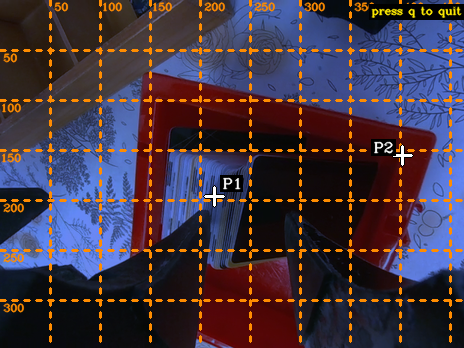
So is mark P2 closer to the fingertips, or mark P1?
Comparing distances from the fingertips to mark P2 and to mark P1, the shorter one belongs to mark P1.
